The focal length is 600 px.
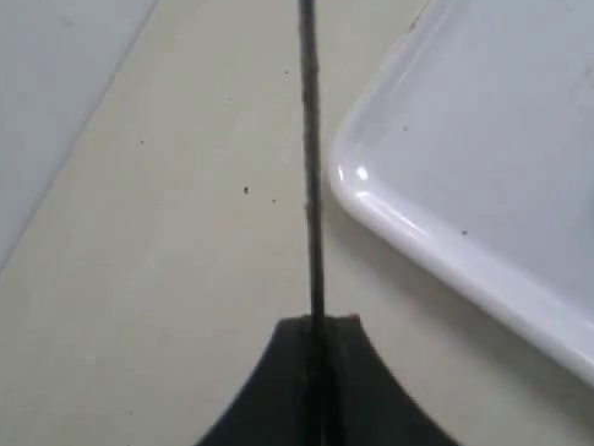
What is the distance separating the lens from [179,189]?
33.5 centimetres

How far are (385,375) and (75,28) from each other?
347 mm

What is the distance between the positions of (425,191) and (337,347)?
15.8 cm

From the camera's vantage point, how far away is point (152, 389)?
11.86 inches

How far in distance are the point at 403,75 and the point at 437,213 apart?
0.224 ft

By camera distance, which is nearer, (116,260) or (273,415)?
(273,415)

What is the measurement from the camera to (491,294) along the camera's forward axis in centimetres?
21.6

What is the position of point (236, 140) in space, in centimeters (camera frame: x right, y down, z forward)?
(-3.2, -4.4, 32.2)

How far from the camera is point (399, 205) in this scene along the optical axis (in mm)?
252

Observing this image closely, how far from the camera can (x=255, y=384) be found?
0.300 ft

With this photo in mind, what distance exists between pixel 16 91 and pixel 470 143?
0.271 m

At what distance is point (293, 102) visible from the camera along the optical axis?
0.308 m

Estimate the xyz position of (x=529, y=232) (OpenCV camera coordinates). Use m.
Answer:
(0.085, 0.003, 0.221)

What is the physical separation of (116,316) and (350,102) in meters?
0.169

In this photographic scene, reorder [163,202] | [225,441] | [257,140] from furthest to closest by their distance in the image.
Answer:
[163,202]
[257,140]
[225,441]

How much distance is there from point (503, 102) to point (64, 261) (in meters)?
0.269

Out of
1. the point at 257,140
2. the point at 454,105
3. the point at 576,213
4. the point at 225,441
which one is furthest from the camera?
the point at 257,140

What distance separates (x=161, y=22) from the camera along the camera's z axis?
1.290 feet

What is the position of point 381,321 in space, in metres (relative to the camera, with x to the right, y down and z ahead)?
(0.034, 0.040, 0.244)

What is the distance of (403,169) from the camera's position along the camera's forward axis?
25.8cm

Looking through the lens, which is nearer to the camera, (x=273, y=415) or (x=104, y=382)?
(x=273, y=415)

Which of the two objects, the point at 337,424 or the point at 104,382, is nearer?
the point at 337,424

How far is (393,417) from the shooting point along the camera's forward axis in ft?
0.264
